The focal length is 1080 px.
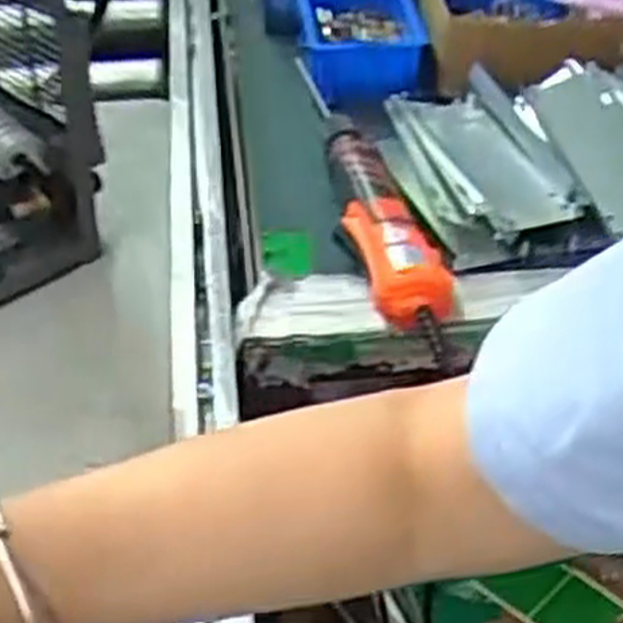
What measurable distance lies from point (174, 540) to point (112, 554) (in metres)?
0.02

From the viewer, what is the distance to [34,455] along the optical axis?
644 millimetres

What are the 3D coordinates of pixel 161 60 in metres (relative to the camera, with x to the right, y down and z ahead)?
(-0.149, -0.250, 1.098)

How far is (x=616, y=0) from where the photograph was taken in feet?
2.97

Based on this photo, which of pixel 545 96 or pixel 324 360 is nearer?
pixel 324 360

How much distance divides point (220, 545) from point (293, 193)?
474 mm

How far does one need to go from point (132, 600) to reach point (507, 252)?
434 millimetres

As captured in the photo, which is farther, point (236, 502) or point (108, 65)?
point (108, 65)

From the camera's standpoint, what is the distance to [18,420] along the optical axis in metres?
0.66

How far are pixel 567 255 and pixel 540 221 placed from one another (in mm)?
30

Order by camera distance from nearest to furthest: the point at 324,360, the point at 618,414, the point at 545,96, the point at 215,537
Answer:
the point at 618,414, the point at 215,537, the point at 324,360, the point at 545,96

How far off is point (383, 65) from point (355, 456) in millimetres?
584

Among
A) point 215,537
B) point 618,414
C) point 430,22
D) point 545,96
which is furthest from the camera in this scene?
point 430,22

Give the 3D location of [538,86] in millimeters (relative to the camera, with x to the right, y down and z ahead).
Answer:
(173, -171, 824)

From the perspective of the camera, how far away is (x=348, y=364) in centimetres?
69.8

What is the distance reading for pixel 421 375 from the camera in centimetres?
70.8

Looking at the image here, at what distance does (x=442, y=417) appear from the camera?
15.10 inches

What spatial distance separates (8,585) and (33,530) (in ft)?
0.07

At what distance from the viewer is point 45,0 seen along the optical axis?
2.342 feet

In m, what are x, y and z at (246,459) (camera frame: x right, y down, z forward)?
(-0.024, 0.054, 0.390)

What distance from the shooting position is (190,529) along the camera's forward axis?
37.5 cm

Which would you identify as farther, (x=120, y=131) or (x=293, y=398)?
(x=120, y=131)

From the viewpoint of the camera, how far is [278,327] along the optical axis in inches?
26.95
